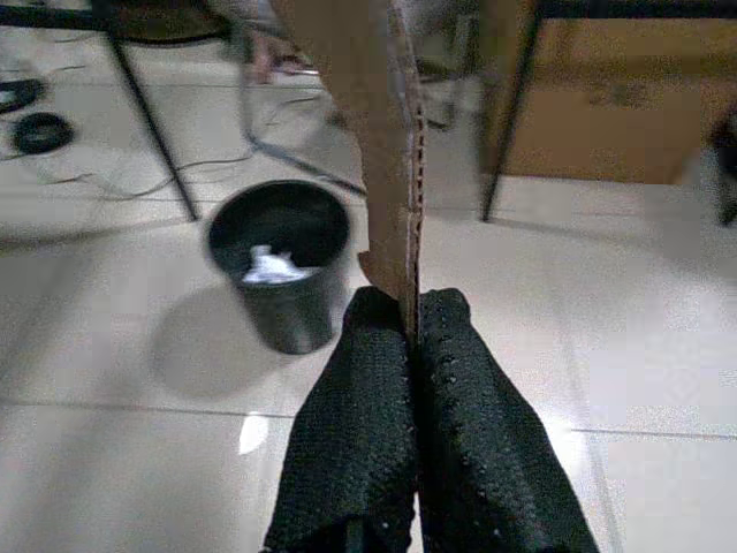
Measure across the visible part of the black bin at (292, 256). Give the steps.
Physical size ≈ 28.5 cm
Edges: (251, 189), (334, 325)
Apparent size = √((334 - 251)² + (325 - 189)²) = 159 px
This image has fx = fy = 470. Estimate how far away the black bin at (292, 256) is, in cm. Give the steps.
Distance = focal length · physical size / apparent size = 470 · 28.5 / 159 = 84.2 cm
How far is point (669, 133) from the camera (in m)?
1.041
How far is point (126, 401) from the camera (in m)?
0.849
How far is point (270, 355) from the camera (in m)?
0.891
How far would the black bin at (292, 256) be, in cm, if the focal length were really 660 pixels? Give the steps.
Distance = focal length · physical size / apparent size = 660 · 28.5 / 159 = 118.3 cm
